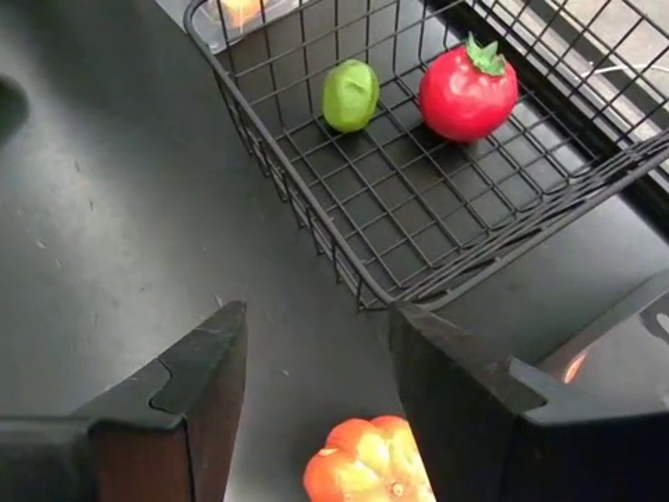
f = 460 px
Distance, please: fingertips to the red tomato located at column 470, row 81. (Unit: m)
0.275 m
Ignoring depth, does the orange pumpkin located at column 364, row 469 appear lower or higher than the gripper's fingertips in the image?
lower
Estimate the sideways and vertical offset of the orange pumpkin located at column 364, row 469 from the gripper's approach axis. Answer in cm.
2.8 cm to the right; 12.8 cm down
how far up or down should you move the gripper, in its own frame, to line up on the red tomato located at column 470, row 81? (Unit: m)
0.054 m up
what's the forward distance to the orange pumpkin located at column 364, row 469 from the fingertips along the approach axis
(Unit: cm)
8.1 cm
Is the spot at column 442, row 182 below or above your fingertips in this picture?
above
